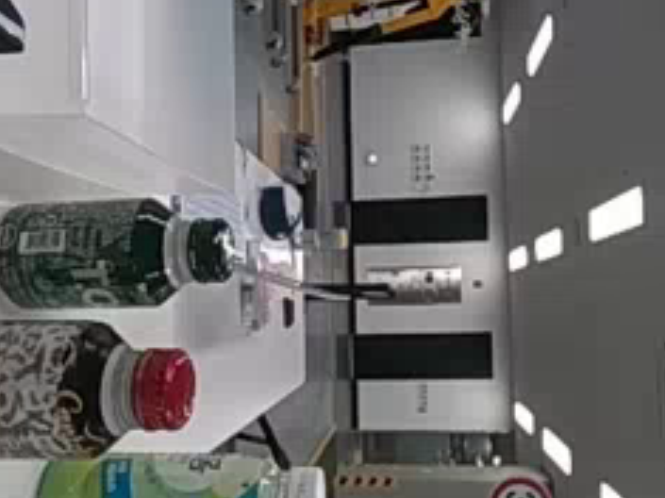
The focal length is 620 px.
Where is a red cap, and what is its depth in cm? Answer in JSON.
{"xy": [165, 377], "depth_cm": 27.7}
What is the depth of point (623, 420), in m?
4.358
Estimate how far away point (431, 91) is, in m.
8.321
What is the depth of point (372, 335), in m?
8.304
